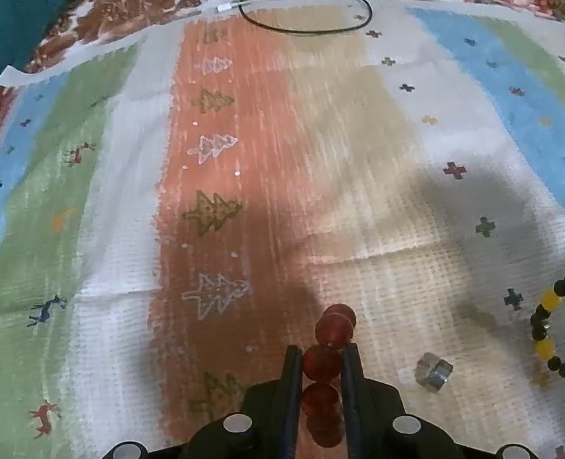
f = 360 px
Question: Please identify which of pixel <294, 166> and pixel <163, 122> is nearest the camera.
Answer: pixel <294, 166>

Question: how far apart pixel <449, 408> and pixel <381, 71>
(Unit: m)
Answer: 0.318

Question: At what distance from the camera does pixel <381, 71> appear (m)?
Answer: 0.340

